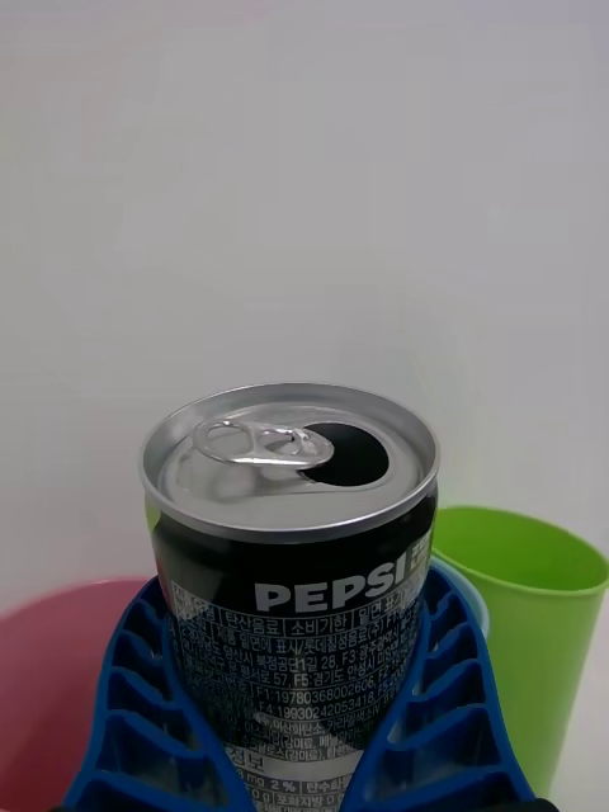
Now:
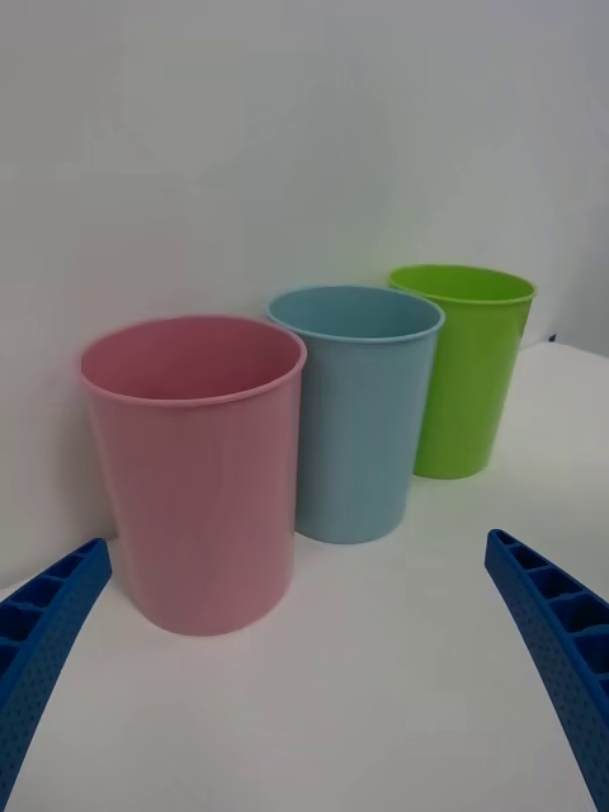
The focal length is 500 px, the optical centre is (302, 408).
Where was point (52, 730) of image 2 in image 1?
out of view
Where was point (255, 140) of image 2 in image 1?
[265, 373]
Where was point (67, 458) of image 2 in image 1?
out of view
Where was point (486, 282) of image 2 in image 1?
[543, 539]
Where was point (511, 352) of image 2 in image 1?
[581, 653]
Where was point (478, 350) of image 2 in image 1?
[536, 652]
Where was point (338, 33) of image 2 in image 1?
[373, 269]
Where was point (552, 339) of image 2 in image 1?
out of view
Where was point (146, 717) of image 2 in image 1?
out of view
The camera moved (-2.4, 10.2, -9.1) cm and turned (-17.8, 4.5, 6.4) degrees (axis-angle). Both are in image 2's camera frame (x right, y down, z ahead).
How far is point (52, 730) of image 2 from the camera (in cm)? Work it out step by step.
Match in image 1: out of view, so can't triangulate
Depth ≈ 34.5 cm
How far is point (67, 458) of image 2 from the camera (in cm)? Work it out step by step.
Match in image 1: out of view, so can't triangulate
Depth ≈ 44.2 cm
